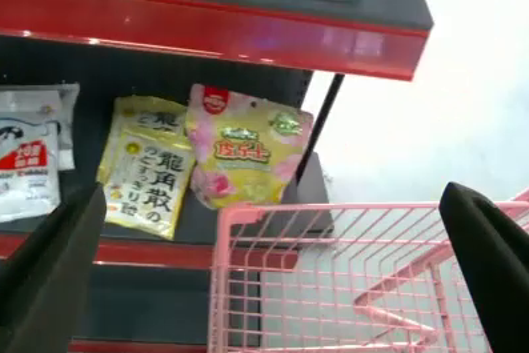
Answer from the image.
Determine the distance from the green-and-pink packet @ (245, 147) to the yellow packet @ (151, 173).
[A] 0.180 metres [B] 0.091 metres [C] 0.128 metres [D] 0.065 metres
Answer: A
